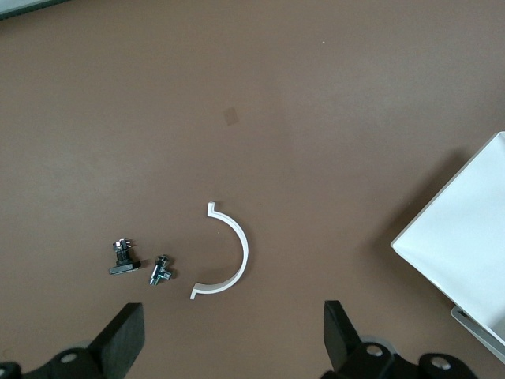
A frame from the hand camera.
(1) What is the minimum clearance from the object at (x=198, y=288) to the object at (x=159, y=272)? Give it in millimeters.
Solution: 48
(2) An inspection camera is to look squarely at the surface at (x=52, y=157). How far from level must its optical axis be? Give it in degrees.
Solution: 90
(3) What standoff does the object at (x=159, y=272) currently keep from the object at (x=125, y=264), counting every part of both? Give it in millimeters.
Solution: 28
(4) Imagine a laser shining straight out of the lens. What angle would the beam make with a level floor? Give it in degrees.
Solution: 84
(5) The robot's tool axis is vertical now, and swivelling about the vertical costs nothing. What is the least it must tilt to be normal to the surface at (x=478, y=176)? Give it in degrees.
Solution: 7
